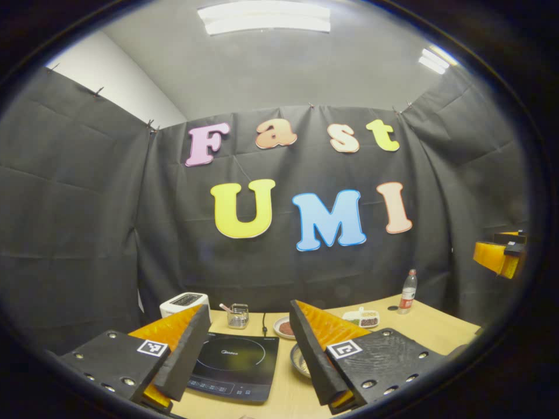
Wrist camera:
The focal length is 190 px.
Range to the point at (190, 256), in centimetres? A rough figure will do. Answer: around 88 cm
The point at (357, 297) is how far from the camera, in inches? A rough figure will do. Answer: around 33 in
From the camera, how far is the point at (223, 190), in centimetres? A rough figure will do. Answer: around 98 cm
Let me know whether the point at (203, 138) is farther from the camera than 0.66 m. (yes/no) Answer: yes
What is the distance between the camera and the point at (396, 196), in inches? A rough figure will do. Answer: around 38 in
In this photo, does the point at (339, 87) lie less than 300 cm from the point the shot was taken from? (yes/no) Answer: yes
